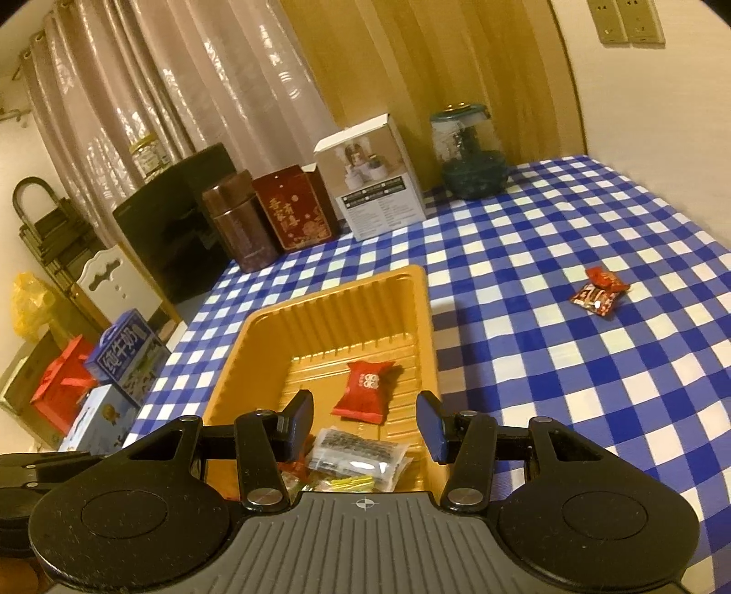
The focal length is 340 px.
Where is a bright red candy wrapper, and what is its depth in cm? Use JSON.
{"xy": [364, 400], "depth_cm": 29.7}
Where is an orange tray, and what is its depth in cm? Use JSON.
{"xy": [293, 345], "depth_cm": 40.0}
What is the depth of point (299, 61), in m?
1.127
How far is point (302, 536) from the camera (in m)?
0.047
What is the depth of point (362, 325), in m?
0.375
